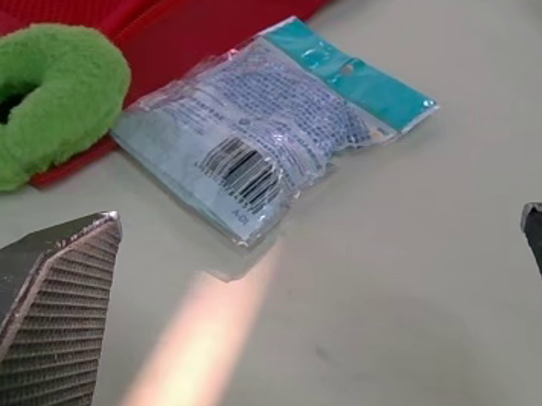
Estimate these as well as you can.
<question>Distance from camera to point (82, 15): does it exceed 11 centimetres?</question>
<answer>yes</answer>
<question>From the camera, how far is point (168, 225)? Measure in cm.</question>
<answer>Somewhere near 16.7 centimetres.</answer>
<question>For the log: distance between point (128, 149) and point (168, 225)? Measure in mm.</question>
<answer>Somewhere around 32 millimetres.</answer>
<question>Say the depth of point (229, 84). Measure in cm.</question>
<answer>I'd say 19.8 centimetres.</answer>
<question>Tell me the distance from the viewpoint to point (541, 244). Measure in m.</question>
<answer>0.093 metres, roughly.</answer>
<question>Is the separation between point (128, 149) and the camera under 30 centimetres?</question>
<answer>yes</answer>
